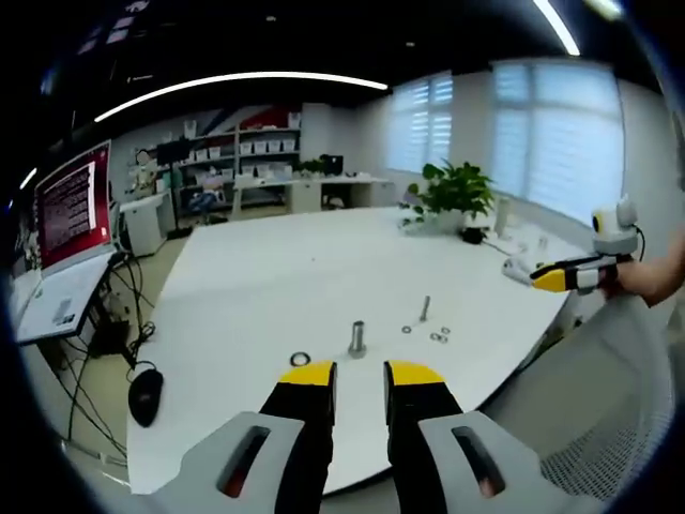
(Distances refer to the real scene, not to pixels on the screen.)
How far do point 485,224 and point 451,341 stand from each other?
1.172 m

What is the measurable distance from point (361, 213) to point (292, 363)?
3.419ft

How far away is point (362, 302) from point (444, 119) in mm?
3415

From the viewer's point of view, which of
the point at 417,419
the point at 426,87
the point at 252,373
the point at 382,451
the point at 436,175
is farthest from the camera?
the point at 426,87

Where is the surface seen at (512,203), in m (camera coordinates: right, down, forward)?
(1.759, -0.654, 2.105)

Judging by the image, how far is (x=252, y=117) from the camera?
4.142m

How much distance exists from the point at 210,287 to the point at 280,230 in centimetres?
48.9

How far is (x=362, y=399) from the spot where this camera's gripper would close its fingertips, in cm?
22.5

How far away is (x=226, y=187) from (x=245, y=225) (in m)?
4.351

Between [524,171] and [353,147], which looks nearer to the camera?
[524,171]

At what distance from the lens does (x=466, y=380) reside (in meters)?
0.314

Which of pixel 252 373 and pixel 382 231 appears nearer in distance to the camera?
pixel 252 373

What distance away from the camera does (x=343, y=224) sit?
107.1 centimetres

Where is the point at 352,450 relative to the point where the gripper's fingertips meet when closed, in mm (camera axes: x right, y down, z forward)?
(-5, 189, 89)

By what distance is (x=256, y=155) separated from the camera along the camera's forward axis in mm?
4509

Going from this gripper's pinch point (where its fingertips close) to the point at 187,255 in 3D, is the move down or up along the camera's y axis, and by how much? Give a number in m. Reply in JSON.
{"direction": "up", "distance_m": 0.073}

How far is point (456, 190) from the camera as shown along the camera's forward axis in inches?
35.53

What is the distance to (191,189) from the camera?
391.0 cm

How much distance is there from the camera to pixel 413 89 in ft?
10.336

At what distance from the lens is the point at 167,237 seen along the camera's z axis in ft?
9.342

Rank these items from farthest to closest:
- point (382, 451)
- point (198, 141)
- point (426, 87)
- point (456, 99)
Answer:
point (198, 141) → point (426, 87) → point (456, 99) → point (382, 451)

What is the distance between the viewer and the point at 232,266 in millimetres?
634

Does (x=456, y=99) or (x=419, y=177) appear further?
(x=419, y=177)

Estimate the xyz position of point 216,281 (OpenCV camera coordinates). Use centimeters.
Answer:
(-40.0, 5.6, 55.0)

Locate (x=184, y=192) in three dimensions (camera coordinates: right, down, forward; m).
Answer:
(-3.946, -1.567, 3.860)

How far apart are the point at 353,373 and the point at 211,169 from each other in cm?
547.8

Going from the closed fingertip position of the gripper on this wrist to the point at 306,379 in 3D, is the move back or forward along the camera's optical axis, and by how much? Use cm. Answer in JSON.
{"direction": "back", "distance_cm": 3.8}
